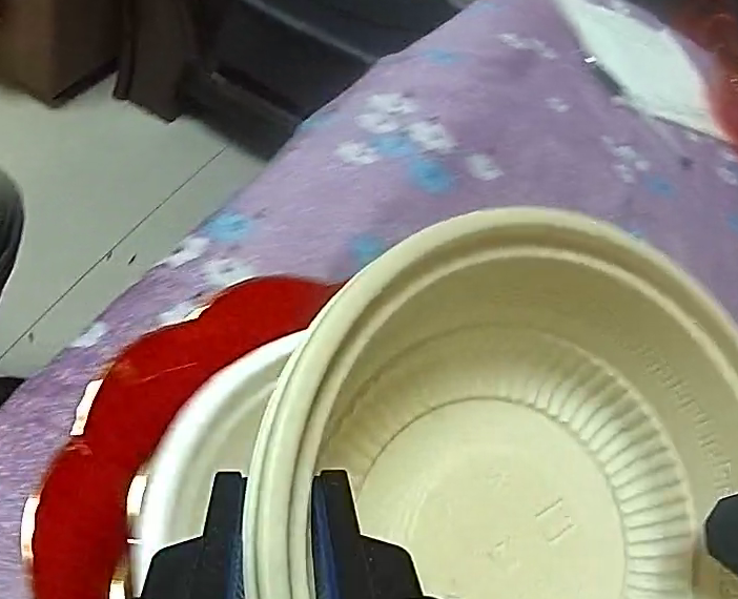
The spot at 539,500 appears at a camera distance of 6.4 inches.
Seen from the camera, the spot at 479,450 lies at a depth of 6.4 inches.
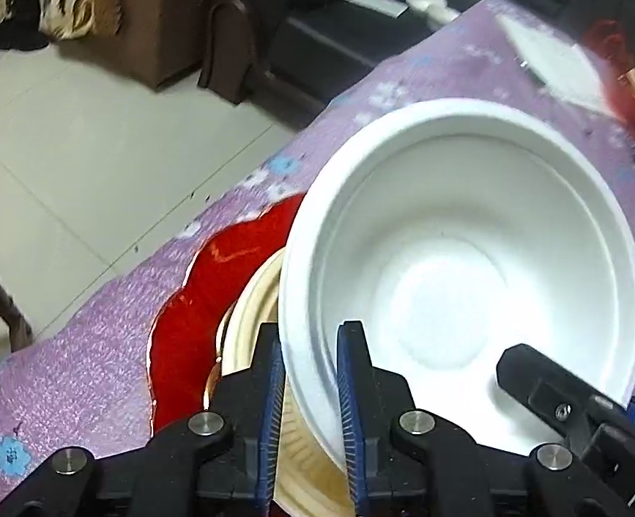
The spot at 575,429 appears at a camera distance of 4.3 inches.
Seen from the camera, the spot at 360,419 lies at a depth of 3.3 inches.
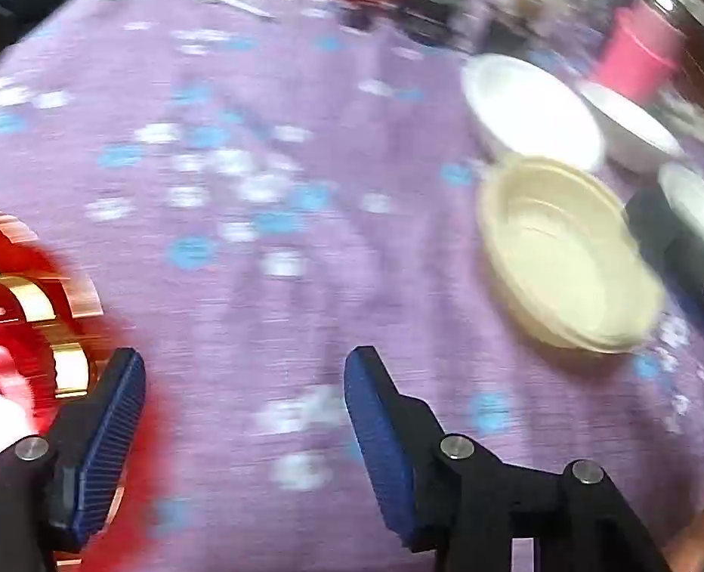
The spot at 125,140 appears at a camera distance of 10.7 inches.
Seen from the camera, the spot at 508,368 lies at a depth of 10.1 inches.
